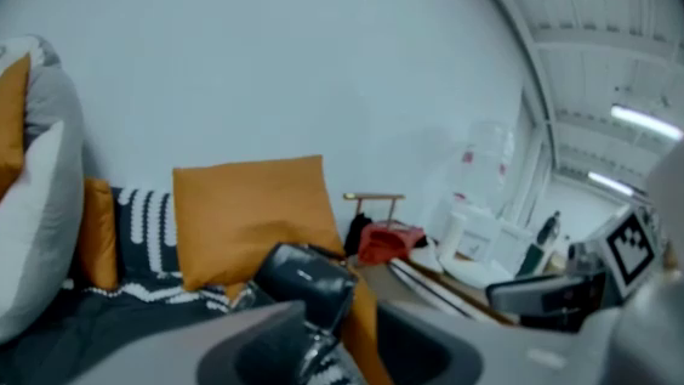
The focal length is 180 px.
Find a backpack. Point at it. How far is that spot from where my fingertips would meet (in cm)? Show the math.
Where the fingertips would meet: at (353, 297), depth ≈ 11.0 cm
Backpack: at (301, 278), depth ≈ 41.7 cm
Ahead = object depth − fingertip depth = 41.7 − 11.0 = 30.7 cm
Right of the fingertips ≈ -10.3 cm
Down from the fingertips ≈ 10.2 cm
Total distance = √(ahead² + right² + down²) = √(30.7² + (-10.3)² + 10.2²) = 34.0 cm
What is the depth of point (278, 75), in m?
0.535
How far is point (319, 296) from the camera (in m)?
0.401
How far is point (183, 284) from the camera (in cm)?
41.0
